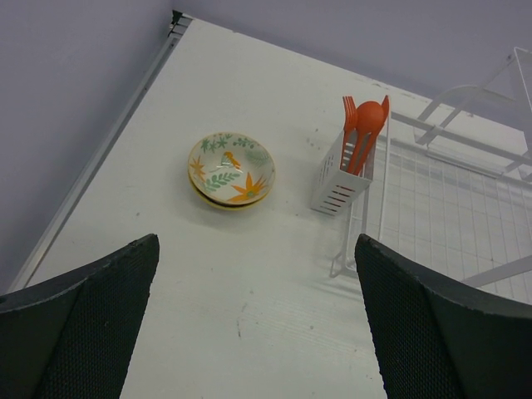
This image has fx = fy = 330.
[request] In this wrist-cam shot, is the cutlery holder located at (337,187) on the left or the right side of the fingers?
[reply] For the cutlery holder located at (337,187), it's right.
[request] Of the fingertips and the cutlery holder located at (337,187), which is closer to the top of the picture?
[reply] The cutlery holder located at (337,187) is closer to the top edge than the fingertips.
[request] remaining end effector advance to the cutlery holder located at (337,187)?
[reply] Roughly 9 inches.
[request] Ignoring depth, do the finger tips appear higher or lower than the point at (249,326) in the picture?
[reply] In the picture, the finger tips appear higher than the point at (249,326).
